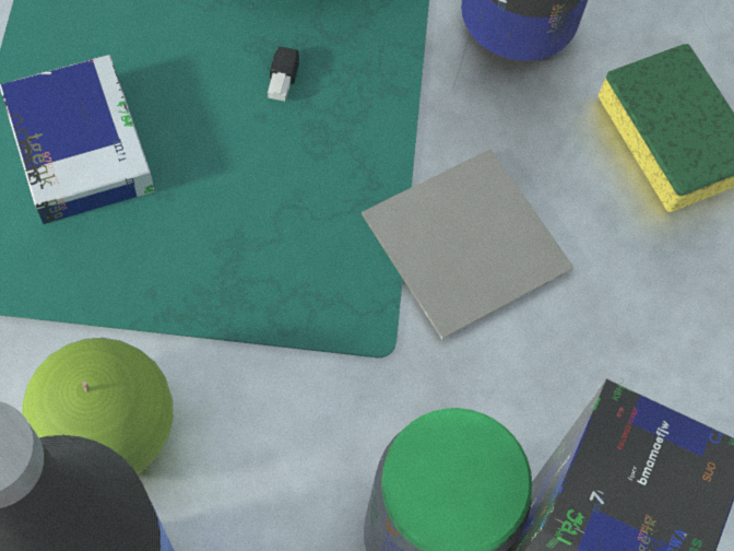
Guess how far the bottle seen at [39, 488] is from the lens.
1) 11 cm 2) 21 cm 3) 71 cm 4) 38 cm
4)
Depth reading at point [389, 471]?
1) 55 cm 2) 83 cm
1)
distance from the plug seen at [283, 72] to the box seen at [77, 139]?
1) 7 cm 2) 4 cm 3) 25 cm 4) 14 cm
4)
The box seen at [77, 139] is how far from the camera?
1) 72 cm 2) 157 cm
1)
